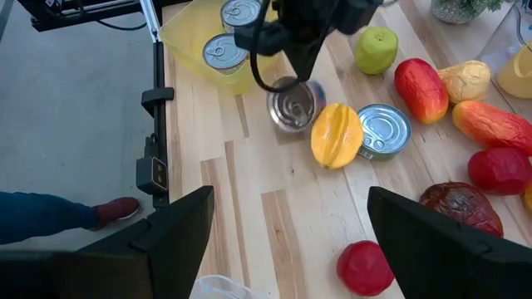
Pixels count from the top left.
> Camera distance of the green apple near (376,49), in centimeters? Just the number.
43.4
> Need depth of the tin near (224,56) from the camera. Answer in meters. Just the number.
0.490
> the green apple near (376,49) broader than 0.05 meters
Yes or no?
yes
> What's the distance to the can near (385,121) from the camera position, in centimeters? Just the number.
40.9
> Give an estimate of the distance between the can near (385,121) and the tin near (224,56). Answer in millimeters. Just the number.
296
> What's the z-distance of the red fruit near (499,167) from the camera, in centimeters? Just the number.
34.4
